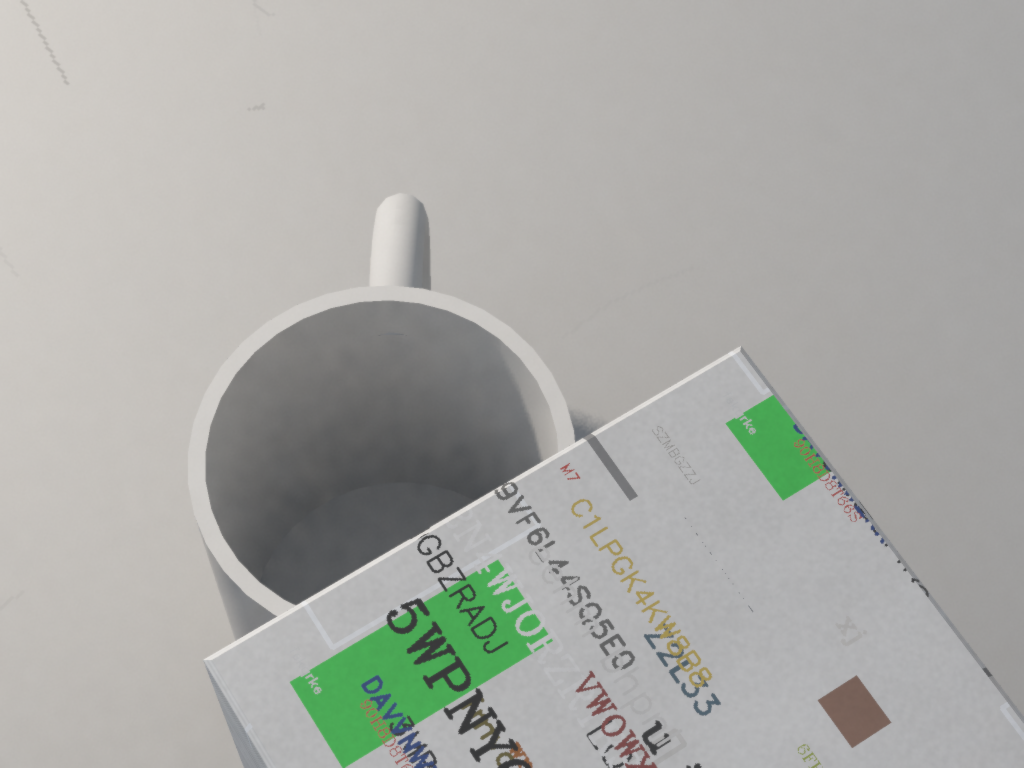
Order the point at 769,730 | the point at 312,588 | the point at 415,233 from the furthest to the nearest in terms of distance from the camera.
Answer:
the point at 312,588 → the point at 415,233 → the point at 769,730

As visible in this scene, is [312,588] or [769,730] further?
[312,588]

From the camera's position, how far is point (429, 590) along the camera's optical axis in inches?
9.28

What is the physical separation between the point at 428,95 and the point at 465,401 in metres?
0.116

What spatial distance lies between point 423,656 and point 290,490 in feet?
0.667

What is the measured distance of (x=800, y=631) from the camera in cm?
23.4

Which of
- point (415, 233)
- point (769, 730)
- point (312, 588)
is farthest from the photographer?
point (312, 588)

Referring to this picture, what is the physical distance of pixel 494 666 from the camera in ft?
0.761

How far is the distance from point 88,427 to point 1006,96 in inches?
8.90

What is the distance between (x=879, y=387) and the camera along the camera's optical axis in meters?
0.468

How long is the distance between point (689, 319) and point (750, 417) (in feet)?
0.758

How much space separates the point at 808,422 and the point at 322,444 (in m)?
0.110

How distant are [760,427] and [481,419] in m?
0.170

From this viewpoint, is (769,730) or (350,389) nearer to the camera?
(769,730)

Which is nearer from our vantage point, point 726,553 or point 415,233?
point 726,553

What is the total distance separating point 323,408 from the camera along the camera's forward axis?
1.349 ft

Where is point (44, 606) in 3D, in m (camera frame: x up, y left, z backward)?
(-0.046, 0.098, -0.444)

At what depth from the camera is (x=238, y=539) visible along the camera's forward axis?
0.411m

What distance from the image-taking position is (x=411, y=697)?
0.230m

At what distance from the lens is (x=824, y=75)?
0.504 metres

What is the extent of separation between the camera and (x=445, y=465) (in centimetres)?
44.1

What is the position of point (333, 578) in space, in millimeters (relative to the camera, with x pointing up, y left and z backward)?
(-41, 37, -443)

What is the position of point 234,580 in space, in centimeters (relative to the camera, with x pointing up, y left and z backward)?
(-3.3, 4.6, -35.5)
